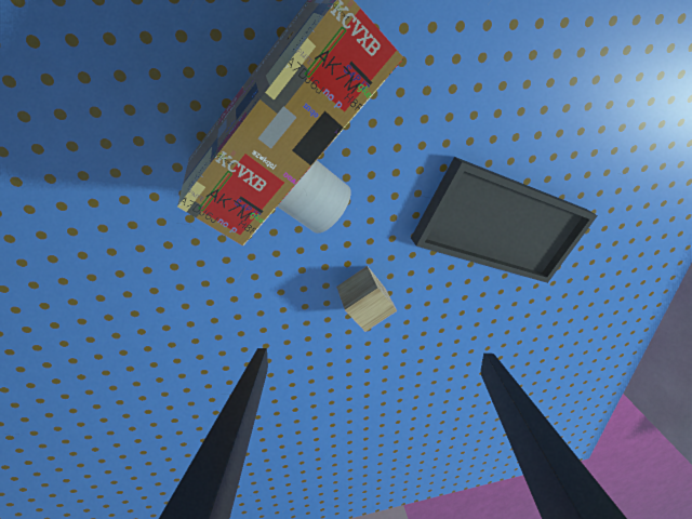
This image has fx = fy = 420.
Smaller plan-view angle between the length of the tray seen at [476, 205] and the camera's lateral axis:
23 deg
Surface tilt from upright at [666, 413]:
0 deg
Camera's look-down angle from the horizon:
55 deg
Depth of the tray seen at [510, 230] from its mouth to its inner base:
0.8 cm
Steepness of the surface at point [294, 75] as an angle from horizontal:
0 deg
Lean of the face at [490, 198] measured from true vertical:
90 deg
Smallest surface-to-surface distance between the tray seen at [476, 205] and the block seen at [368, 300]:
4.2 cm
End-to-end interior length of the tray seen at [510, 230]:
13.7 cm
